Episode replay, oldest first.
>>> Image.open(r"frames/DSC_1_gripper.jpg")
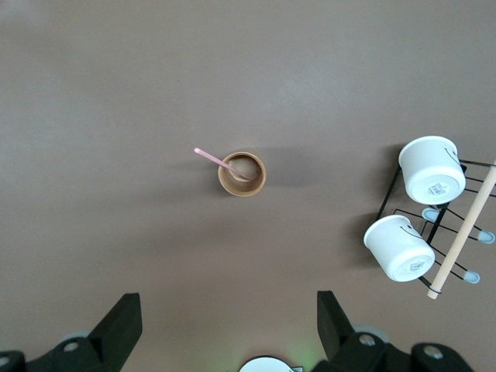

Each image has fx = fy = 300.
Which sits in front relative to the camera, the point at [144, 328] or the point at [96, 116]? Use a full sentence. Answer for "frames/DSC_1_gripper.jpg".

Weighing the point at [144, 328] against the point at [96, 116] for camera distance, the nearer is the point at [96, 116].

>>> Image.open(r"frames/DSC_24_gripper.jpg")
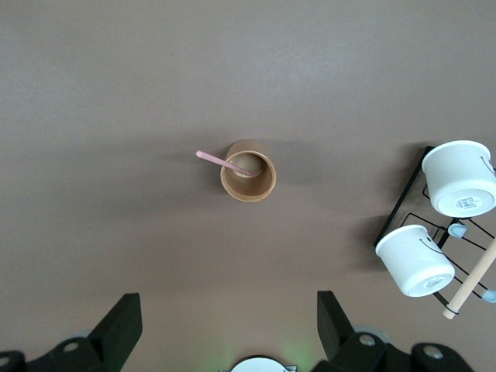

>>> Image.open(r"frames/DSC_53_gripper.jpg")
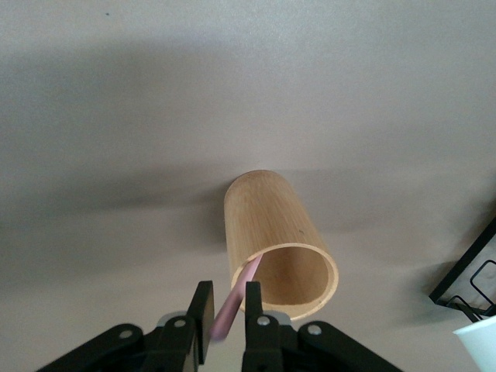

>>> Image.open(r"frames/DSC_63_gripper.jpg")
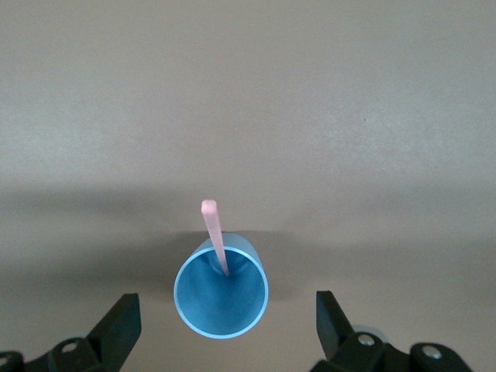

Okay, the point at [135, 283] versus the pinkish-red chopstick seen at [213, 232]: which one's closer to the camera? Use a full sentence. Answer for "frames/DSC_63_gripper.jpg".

Depth-wise, of the point at [135, 283] and the pinkish-red chopstick seen at [213, 232], the nearer is the pinkish-red chopstick seen at [213, 232].

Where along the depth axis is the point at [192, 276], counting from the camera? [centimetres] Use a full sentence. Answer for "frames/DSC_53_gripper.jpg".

The point at [192, 276] lies at roughly 36.8 cm from the camera.

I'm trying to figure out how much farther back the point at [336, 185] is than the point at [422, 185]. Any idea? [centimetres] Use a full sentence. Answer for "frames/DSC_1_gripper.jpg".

The point at [336, 185] is farther from the camera than the point at [422, 185] by 14.8 cm.

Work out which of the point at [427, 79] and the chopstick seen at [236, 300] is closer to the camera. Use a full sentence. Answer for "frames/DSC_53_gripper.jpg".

Depth-wise, of the point at [427, 79] and the chopstick seen at [236, 300], the nearer is the chopstick seen at [236, 300].

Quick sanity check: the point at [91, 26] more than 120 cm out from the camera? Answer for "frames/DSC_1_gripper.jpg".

No.

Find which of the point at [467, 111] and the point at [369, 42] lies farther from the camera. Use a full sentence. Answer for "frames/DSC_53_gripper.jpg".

Measured from the camera, the farther of the point at [467, 111] and the point at [369, 42] is the point at [467, 111].

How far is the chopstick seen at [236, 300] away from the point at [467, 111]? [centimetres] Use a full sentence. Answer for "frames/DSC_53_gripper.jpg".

From the chopstick seen at [236, 300] to the point at [467, 111] it is 31.1 cm.

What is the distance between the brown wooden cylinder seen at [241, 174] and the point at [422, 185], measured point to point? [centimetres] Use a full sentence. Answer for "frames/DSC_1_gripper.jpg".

A straight line from the brown wooden cylinder seen at [241, 174] to the point at [422, 185] would be 32.0 cm long.

